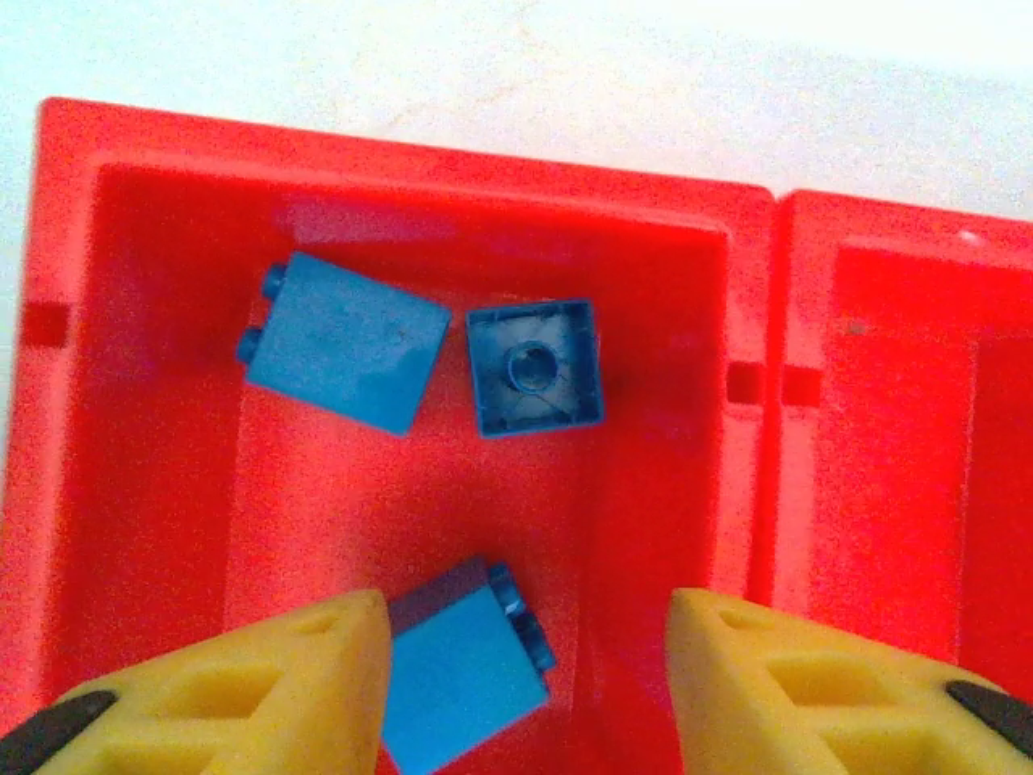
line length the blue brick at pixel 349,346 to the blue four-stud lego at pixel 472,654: 3.0 in
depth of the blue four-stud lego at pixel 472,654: 5.7 in
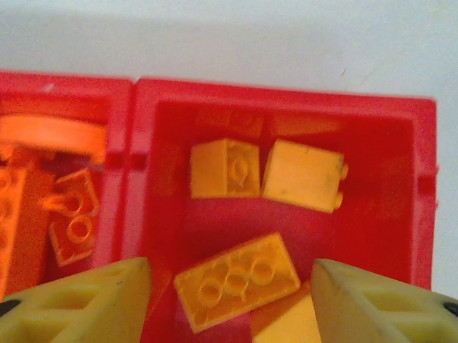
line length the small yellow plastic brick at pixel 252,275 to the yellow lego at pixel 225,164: 2.5 in
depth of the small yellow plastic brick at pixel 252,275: 6.1 in
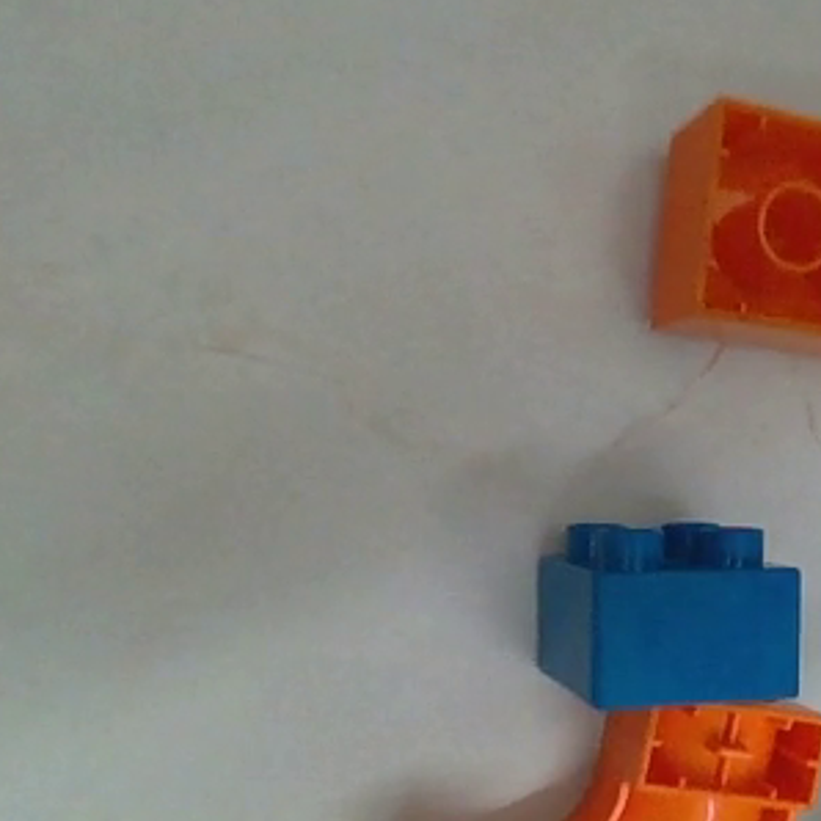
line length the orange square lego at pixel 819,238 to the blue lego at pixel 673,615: 2.5 in
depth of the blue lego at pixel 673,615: 6.0 in
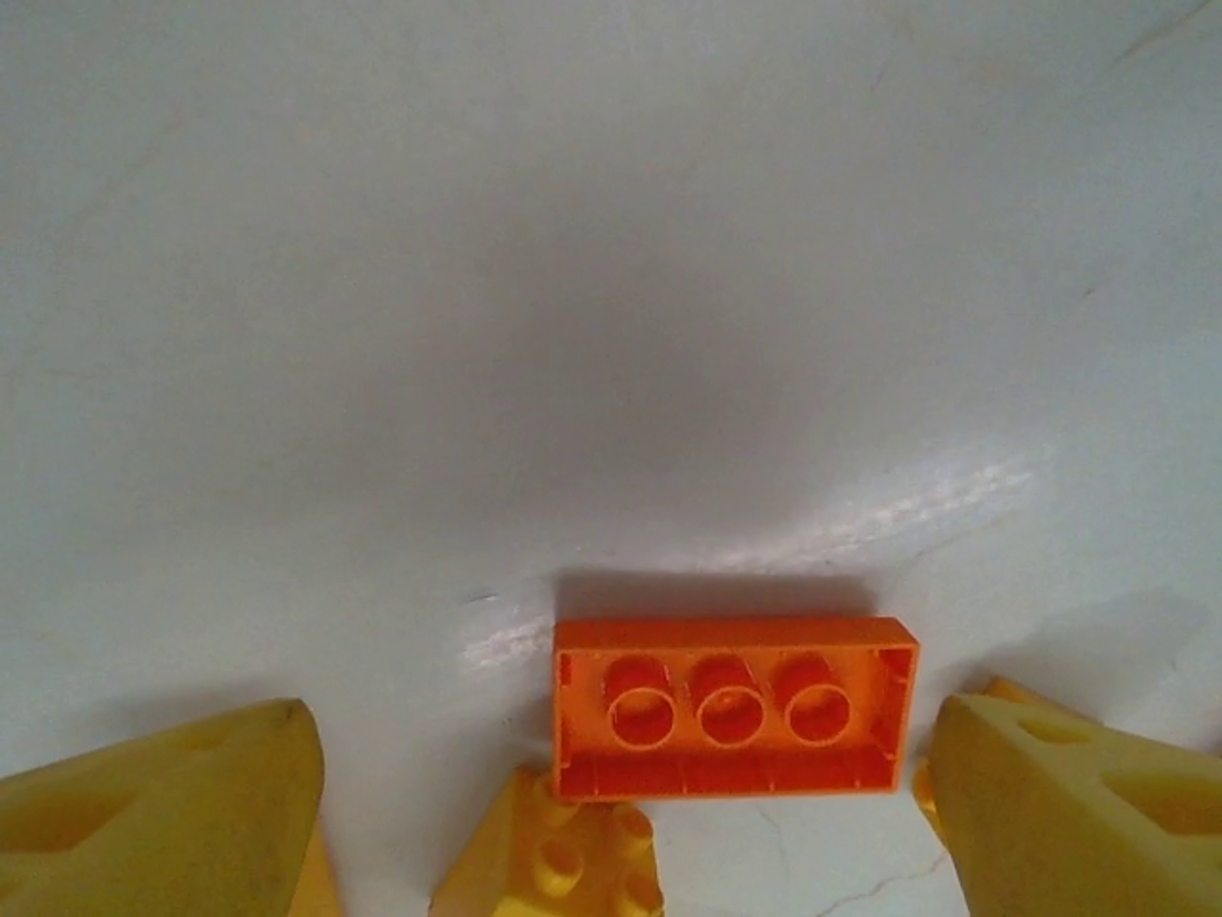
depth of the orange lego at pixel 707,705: 5.3 in
